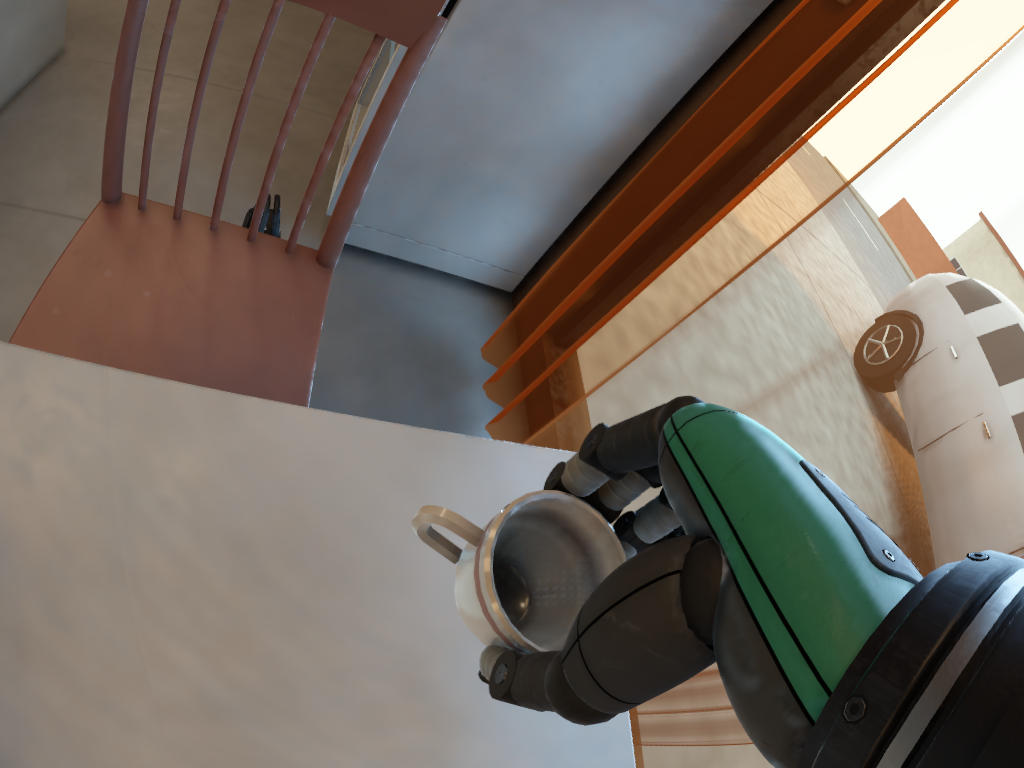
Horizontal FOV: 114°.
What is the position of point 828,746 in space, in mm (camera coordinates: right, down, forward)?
(41, 46, 45)

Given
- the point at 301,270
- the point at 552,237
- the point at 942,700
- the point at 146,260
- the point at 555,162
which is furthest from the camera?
the point at 552,237

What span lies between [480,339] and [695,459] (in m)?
1.375

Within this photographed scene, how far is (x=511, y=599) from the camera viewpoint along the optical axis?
0.669 feet

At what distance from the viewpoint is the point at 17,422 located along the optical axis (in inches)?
7.37

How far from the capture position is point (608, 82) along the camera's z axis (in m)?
0.996

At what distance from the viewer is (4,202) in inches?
32.17

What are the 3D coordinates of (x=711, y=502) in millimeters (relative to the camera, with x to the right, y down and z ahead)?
(40, 24, 96)

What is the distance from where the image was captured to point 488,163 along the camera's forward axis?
1.171 m

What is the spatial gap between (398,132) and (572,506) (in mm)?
1113

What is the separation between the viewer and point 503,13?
840 mm

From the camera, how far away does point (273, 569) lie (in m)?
0.238

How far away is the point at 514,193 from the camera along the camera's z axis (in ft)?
4.135

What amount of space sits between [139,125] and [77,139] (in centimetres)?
21.3

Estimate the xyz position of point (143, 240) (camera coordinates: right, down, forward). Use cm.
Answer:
(-52.1, -20.3, 57.5)

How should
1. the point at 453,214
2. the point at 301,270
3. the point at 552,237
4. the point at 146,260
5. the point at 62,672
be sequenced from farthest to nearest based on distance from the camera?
the point at 552,237 > the point at 453,214 > the point at 301,270 > the point at 146,260 > the point at 62,672

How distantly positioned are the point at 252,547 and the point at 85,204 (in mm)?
1351

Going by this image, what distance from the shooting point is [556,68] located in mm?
961

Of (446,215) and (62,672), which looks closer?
(62,672)

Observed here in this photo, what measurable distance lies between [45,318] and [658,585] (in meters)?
0.718

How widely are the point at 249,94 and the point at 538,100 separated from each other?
0.700 metres

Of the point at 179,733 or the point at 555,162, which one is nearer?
the point at 179,733
